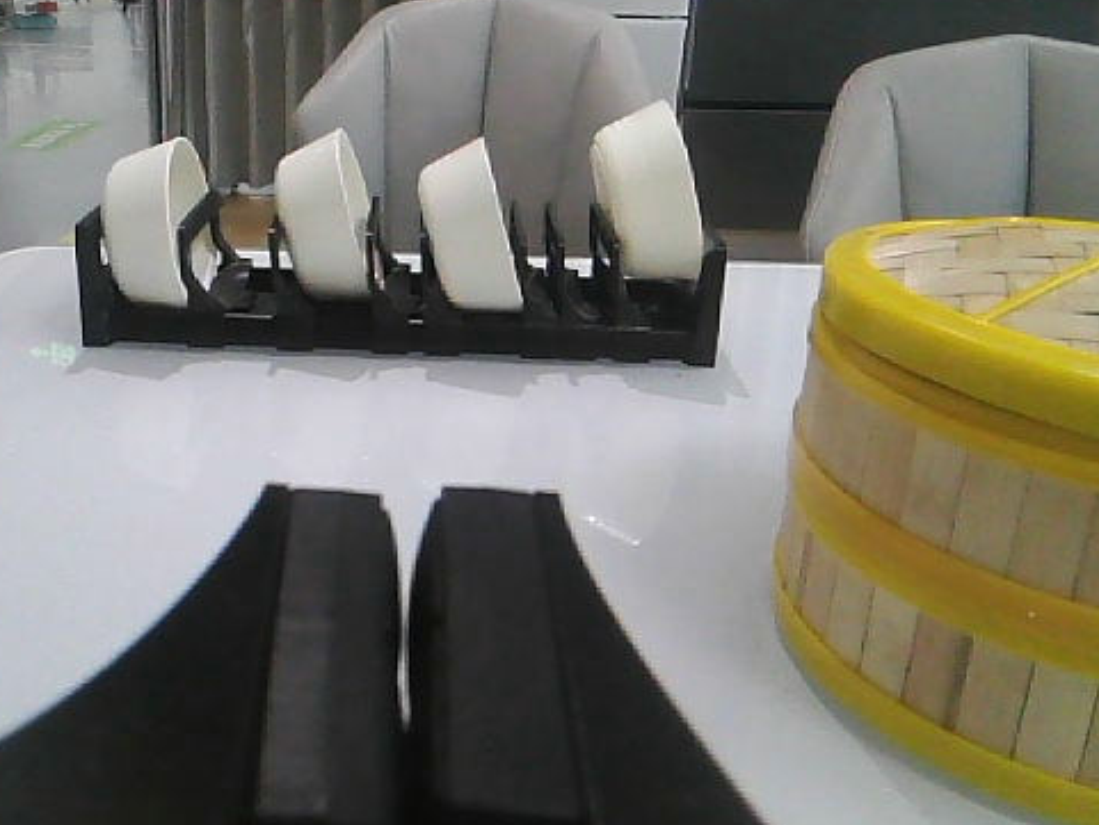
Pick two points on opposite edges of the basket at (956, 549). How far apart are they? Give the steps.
Actual size ≈ 19.7 cm
Edges: (955, 220), (955, 771)
Apparent size = 771 - 220 = 551 px
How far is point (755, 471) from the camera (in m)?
0.574
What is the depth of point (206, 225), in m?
0.774
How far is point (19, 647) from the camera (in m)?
0.427
